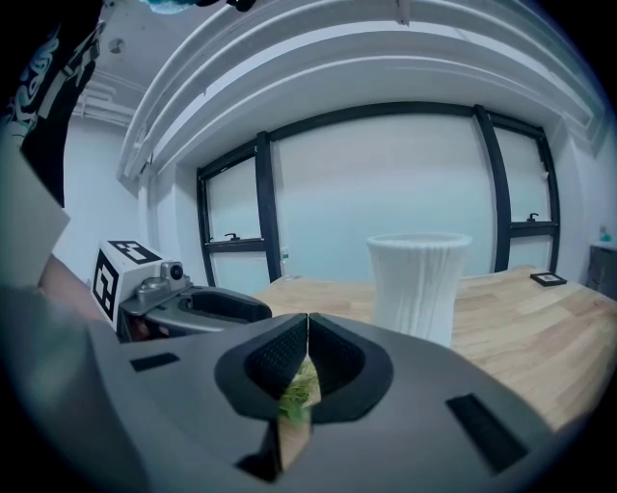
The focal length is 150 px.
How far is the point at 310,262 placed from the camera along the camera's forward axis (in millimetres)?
1076

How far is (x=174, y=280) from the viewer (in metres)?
0.134

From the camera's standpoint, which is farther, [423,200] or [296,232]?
[296,232]

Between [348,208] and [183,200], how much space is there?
156.2 cm

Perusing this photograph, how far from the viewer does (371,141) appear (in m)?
0.803

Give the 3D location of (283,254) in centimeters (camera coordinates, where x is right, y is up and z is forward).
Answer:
(-11.7, -5.6, 69.1)

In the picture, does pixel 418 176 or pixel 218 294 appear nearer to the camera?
pixel 218 294

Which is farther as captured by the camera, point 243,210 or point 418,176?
point 243,210

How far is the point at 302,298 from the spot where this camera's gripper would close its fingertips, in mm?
428

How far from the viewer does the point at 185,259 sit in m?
1.197

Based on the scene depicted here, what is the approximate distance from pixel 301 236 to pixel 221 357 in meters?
1.032

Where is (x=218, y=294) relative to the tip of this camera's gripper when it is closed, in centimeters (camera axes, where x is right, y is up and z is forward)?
(-10.9, -1.3, 5.8)

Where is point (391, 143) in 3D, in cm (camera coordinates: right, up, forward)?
(54.6, 64.9, 76.3)

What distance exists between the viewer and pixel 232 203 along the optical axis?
1.233 m

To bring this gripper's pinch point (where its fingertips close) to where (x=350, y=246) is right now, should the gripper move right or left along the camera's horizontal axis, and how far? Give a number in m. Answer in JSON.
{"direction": "right", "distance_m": 0.292}

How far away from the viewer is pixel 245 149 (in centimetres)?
105.4

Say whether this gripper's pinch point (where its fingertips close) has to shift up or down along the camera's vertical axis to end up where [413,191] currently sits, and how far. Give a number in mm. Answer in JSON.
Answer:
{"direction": "up", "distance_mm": 381}

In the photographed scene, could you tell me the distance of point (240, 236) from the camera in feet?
4.137

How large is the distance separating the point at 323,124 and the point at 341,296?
43.49 inches

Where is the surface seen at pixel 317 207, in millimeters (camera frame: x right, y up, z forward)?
(66, 250, 998)

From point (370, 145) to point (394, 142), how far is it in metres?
0.165

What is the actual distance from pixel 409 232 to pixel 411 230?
0.018 metres

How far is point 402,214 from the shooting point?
81.7 cm

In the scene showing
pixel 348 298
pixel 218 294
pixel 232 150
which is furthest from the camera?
pixel 232 150

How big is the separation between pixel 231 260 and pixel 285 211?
28.96 inches

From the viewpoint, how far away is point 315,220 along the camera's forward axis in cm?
101.7

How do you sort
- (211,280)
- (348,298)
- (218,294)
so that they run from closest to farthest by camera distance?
(218,294), (348,298), (211,280)
